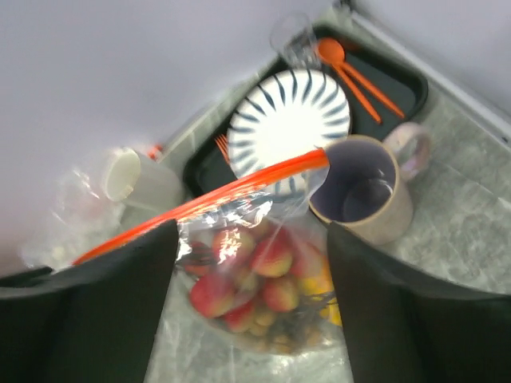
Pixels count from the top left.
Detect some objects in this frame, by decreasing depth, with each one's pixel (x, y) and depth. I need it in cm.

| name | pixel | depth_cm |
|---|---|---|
| crumpled clear plastic bag | [81, 218] | 63.9 |
| black tray | [207, 171] | 54.7 |
| white cup | [130, 177] | 51.5 |
| clear drinking glass | [293, 37] | 49.6 |
| white plate | [291, 113] | 48.1 |
| orange spoon | [329, 49] | 46.9 |
| beige mug | [364, 190] | 38.1 |

